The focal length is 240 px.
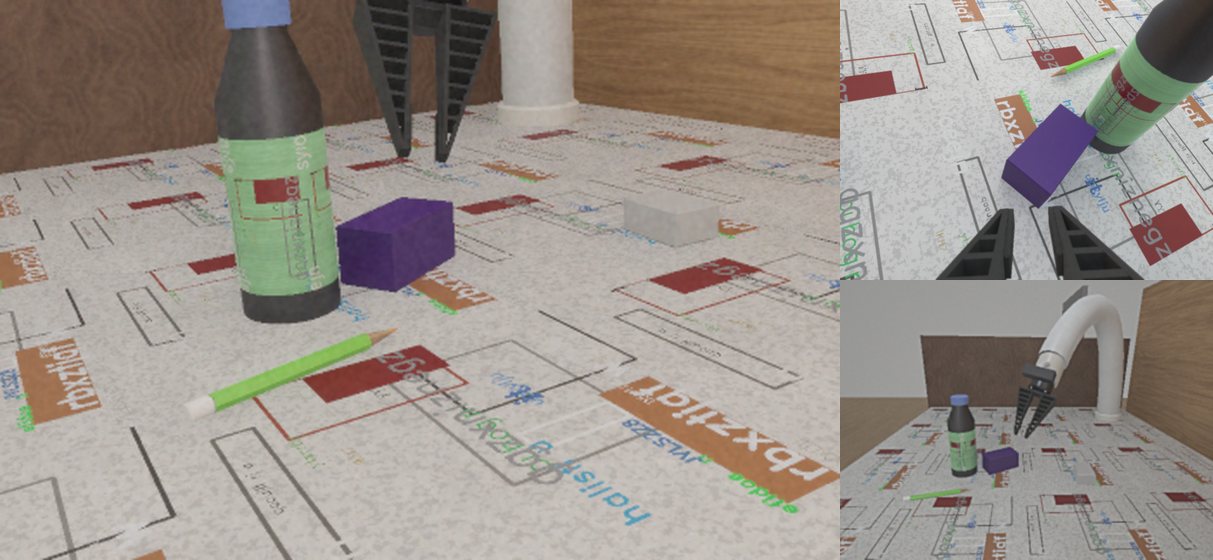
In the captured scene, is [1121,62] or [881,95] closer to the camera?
[1121,62]

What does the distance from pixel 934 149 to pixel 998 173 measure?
0.170ft

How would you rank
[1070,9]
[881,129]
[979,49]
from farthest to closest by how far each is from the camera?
[1070,9], [979,49], [881,129]

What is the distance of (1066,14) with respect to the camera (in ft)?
0.997

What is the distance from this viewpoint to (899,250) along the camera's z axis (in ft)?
0.482

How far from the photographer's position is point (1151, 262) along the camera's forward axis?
0.173 metres

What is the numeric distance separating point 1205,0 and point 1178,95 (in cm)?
5.1

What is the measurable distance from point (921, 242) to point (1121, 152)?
0.561 ft

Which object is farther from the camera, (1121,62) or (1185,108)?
(1185,108)

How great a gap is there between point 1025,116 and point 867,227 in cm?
13.8

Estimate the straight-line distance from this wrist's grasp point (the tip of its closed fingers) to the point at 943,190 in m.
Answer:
0.078

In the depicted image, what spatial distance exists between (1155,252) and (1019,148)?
126 millimetres

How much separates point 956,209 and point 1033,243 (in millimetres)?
57

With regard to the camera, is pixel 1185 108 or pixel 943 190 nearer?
pixel 943 190

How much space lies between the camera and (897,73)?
211 mm

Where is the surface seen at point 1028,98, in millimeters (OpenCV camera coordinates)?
(2, -38, 225)

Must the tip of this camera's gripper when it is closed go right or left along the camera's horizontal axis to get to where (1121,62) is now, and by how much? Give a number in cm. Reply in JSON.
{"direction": "right", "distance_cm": 6.0}

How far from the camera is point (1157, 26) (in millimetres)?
128

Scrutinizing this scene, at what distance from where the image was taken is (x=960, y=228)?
159mm

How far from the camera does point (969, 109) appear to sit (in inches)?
8.12

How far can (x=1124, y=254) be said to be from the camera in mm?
172

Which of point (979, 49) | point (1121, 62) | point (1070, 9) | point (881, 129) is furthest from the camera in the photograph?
point (1070, 9)

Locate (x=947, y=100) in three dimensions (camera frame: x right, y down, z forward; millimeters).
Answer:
(-67, -34, 207)

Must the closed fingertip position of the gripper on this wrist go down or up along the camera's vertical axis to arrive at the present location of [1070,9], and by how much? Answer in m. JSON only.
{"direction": "up", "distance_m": 0.204}

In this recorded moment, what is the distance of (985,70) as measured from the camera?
0.760 ft

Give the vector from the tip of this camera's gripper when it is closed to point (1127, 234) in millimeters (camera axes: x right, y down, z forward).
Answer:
(72, 33, 60)

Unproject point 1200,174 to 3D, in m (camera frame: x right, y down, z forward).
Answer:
(0.159, 0.032, 0.220)
